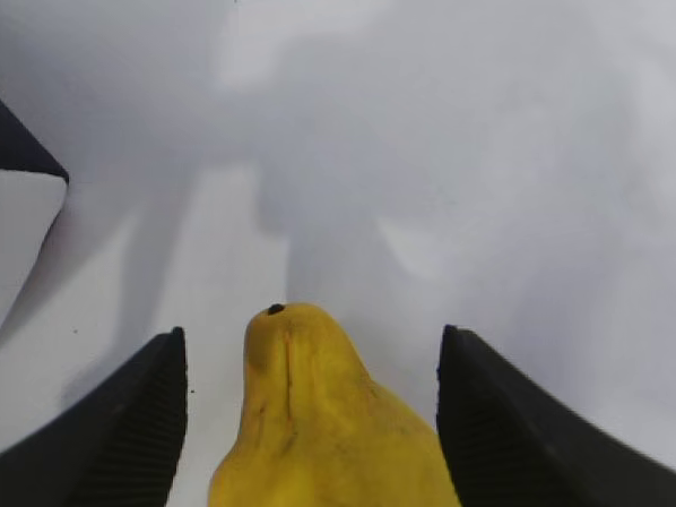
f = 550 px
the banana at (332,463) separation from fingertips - 1.0in.
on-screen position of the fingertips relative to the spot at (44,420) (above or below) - Above.
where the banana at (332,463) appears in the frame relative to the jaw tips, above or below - Below.
